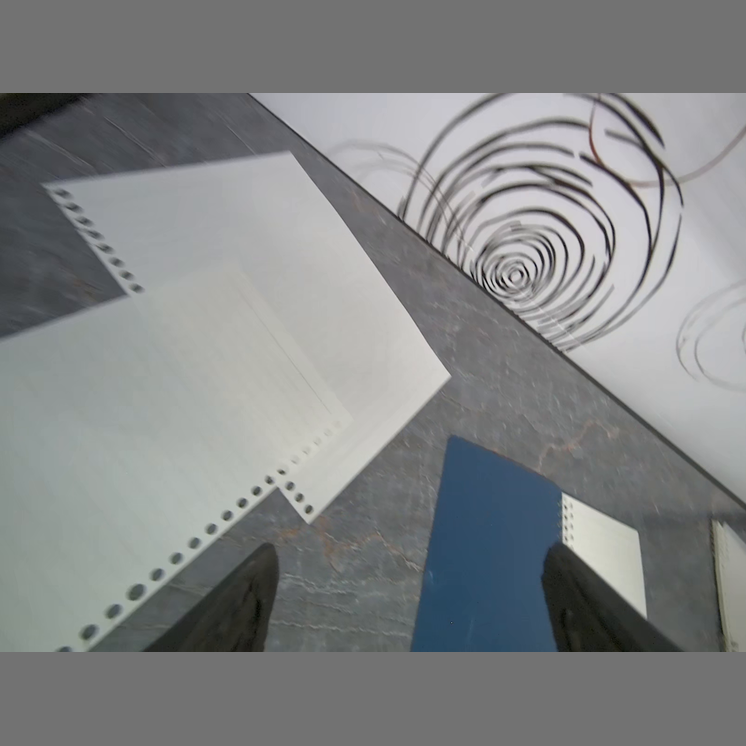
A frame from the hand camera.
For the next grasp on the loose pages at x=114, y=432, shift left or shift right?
left
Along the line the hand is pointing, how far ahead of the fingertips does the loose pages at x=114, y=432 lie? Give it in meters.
0.077 meters
